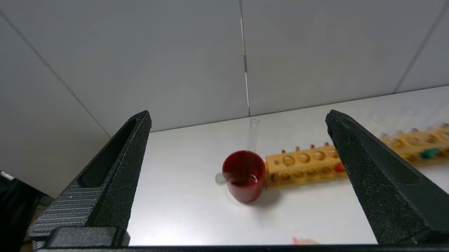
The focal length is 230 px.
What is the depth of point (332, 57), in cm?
51.0
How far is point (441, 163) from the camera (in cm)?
47.1
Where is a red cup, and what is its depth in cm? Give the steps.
Position in the image: (243, 163)
Edges: (237, 151), (254, 199)
Apparent size = √((254 − 237)² + (199 − 151)²) = 51 px
Real size ≈ 10.7 cm
Distance = focal length × real size ÷ apparent size = 230 × 10.7 ÷ 51 = 48.3 cm
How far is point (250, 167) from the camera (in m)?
0.50
